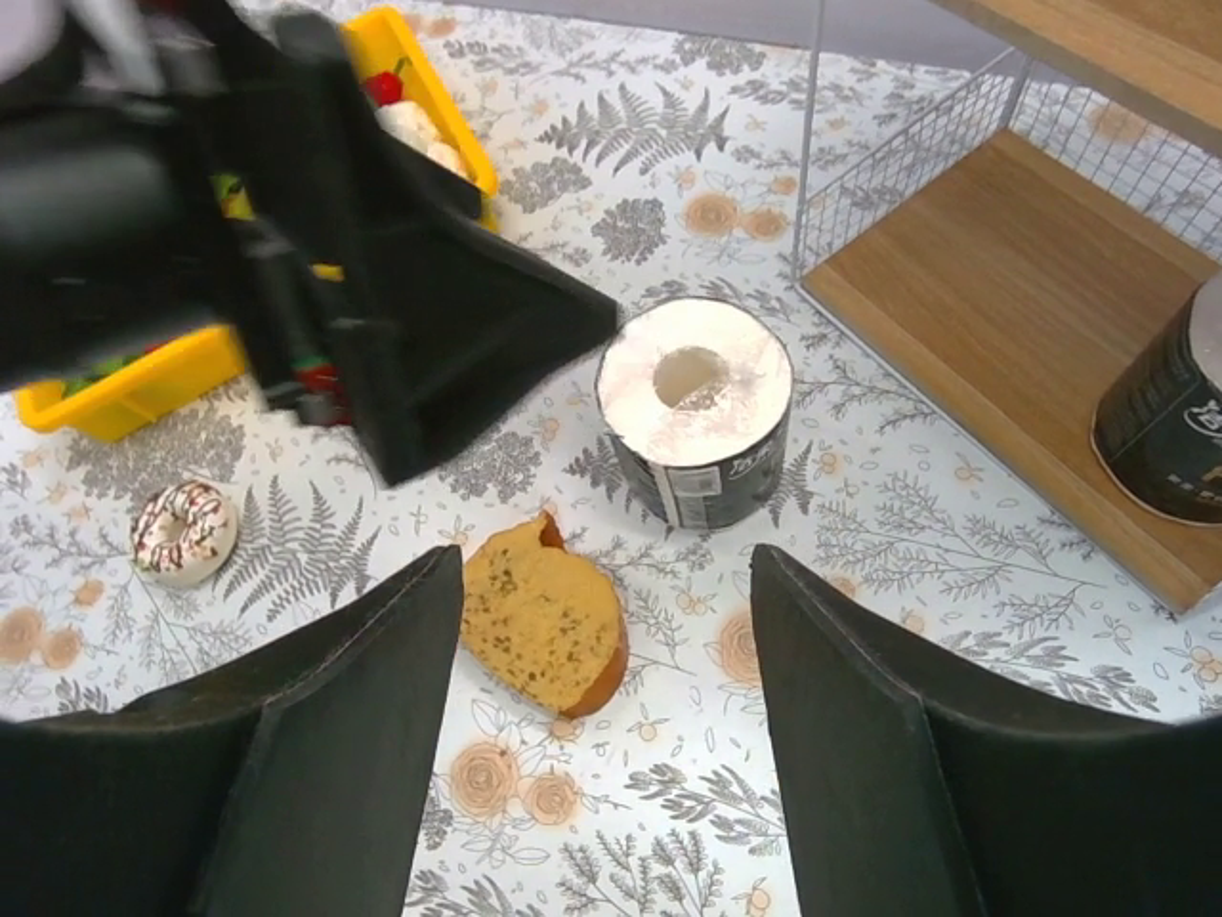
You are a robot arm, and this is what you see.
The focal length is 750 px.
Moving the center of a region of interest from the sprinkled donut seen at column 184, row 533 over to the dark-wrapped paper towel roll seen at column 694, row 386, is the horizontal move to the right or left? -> right
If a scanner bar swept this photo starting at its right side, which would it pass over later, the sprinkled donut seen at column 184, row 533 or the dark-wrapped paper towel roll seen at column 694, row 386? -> the sprinkled donut
